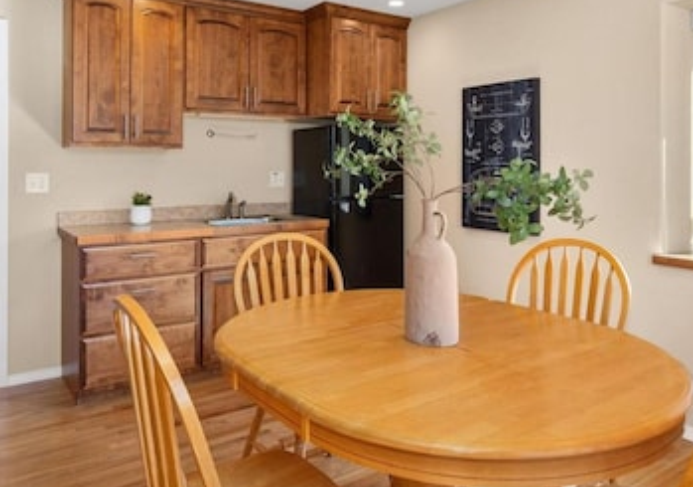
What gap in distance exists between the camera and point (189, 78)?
144 inches

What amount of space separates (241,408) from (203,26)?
86.9 inches

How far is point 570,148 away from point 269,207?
2.13 m

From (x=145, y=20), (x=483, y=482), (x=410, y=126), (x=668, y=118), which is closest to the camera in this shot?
(x=483, y=482)

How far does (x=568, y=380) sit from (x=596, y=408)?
0.16 meters

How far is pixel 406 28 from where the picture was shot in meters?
4.17

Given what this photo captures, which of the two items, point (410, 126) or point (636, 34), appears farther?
point (636, 34)

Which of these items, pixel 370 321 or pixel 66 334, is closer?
pixel 370 321

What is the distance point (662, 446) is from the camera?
3.96ft

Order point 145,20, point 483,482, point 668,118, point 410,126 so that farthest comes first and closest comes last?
point 145,20 > point 668,118 > point 410,126 > point 483,482

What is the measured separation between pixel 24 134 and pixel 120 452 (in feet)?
6.14

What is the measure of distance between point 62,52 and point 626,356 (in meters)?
3.39

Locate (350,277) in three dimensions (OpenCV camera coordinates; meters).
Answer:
(0.04, 0.21, 3.96)

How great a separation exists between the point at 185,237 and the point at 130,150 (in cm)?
78

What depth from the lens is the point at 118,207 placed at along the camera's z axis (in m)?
3.84

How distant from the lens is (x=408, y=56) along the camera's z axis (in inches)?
166

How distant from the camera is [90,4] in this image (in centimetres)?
334

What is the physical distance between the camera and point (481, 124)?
368cm

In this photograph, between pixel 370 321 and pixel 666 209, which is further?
pixel 666 209

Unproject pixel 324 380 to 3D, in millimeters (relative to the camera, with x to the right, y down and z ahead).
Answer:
(-44, 305, 1418)

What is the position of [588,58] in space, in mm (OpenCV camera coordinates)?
(1251, -954, 3013)

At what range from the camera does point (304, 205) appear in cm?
425

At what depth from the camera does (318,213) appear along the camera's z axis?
4.07 metres
